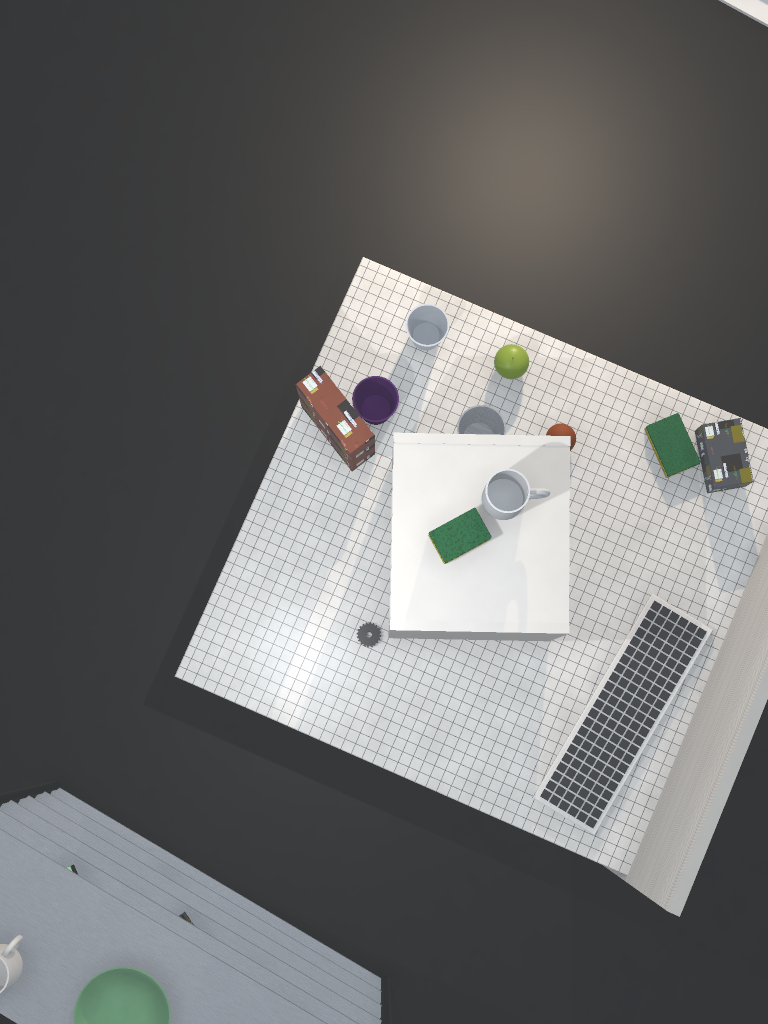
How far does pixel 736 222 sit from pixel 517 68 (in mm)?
653

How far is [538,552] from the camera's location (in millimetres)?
2662

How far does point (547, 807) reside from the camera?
2.92 metres

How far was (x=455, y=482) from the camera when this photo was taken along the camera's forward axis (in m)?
2.67

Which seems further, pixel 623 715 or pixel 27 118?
pixel 27 118

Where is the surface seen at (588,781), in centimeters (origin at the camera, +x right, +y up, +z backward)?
(37.1, -48.8, -291.1)

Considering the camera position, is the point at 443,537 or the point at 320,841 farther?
the point at 320,841

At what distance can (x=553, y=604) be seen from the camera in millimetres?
2652

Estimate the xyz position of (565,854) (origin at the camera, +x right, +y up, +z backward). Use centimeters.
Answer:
(41.8, -79.0, -370.4)

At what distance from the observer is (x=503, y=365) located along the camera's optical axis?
296.5 cm

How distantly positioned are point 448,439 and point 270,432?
119.9 centimetres

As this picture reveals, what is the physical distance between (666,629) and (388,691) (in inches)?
20.56

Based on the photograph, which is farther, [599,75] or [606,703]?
[599,75]

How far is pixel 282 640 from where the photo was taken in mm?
2957

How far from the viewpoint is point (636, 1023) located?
12.004 ft

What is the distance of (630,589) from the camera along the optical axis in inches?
116.95

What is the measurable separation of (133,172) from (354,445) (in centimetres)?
143.0
